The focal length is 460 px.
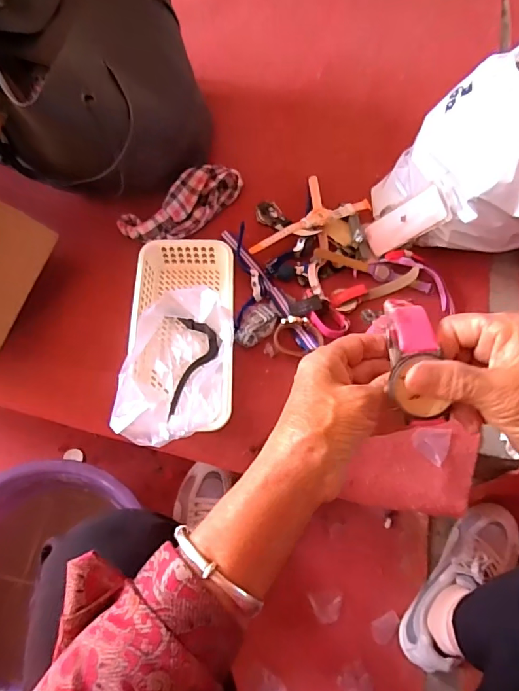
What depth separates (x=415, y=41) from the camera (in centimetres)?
95.0

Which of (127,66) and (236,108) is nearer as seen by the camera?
(127,66)

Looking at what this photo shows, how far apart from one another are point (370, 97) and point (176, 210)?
476mm

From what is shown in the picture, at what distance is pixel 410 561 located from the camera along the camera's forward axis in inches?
27.49

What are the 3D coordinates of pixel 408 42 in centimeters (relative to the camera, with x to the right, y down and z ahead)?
(30.9, -63.0, 94.9)

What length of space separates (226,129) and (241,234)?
0.231 meters

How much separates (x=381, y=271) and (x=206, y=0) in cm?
77.2

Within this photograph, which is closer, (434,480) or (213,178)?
(434,480)

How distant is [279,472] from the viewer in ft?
0.821

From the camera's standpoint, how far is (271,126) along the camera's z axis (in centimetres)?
82.8

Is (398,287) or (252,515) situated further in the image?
(398,287)

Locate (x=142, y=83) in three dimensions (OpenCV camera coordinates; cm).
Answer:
(-16.1, -36.1, 63.5)

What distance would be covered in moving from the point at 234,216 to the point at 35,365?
0.365 m

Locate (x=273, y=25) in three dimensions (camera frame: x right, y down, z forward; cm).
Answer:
(3.0, -67.6, 96.5)

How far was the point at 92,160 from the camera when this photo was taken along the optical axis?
0.630 meters

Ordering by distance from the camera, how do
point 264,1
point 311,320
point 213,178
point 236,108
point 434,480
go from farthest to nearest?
point 264,1 > point 236,108 > point 213,178 > point 311,320 > point 434,480

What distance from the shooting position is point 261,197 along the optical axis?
756 millimetres

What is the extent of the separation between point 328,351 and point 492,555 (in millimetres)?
532

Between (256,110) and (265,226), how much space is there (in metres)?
0.263

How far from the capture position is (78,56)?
0.571m

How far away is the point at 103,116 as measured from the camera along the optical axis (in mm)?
585

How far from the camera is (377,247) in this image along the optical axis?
694mm

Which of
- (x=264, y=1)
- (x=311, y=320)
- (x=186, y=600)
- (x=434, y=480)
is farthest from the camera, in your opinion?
(x=264, y=1)
